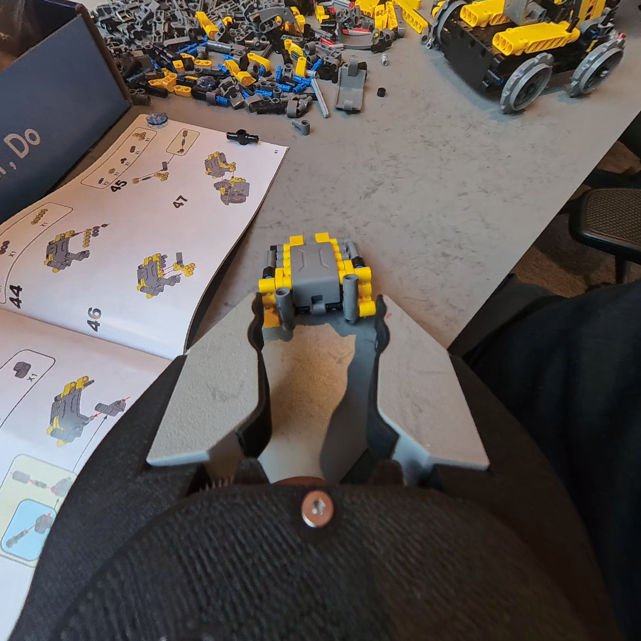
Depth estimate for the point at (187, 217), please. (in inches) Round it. The camera is separated from the point at (187, 217) by 7 inches.
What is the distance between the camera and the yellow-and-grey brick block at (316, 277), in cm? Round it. Looking through the camera, the yellow-and-grey brick block at (316, 277) is about 14 centimeters away.
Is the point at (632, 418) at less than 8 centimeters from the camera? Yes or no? No
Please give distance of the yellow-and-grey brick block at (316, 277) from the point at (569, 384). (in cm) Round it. The Euclidean distance from the yellow-and-grey brick block at (316, 277) to the point at (569, 384) measures 16 centimeters.
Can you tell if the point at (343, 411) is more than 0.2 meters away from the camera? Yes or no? No
